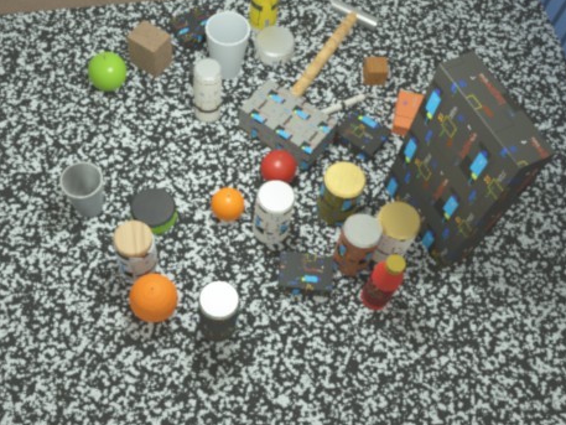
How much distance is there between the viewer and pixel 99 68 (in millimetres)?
1299

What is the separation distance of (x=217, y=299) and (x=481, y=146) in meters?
0.454

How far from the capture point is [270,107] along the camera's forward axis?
129.5cm

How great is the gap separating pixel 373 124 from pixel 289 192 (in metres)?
0.300

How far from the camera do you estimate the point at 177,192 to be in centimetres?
125.6

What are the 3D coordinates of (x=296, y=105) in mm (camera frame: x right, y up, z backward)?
(25, 205, -1303)

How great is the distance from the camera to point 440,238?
1.194m

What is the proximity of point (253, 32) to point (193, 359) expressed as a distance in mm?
747

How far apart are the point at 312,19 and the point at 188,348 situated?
80.4 centimetres

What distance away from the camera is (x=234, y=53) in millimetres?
1327

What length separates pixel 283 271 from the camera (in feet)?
3.827

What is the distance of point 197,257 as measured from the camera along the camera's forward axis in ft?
3.919

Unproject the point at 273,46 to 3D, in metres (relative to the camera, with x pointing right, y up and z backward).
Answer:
(-0.023, 0.346, -1.412)

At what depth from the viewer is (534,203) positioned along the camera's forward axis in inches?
52.26

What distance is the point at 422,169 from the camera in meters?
1.164

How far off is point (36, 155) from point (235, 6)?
563 mm

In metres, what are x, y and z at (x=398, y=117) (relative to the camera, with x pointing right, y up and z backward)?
(0.228, 0.189, -1.363)

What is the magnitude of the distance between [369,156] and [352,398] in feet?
1.554
